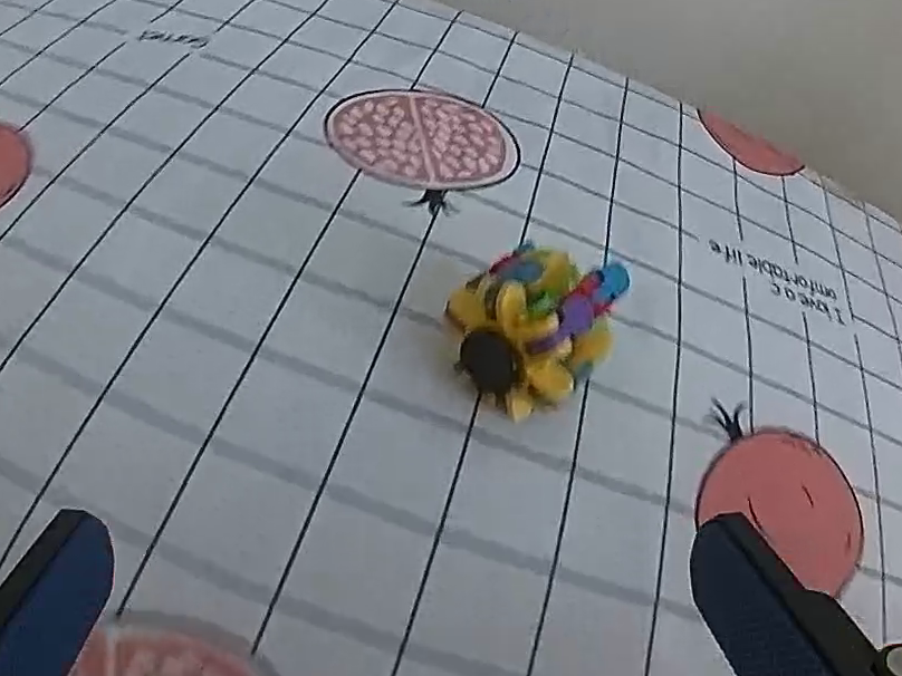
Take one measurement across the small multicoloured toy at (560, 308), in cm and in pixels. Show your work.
Real span ≈ 5.0 cm
Edges: (466, 375), (622, 265)
Apparent span = sqrt((622 - 466)^2 + (375 - 265)^2) = 191 px
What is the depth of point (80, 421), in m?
0.153
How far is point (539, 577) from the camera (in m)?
0.153
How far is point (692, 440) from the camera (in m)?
0.187
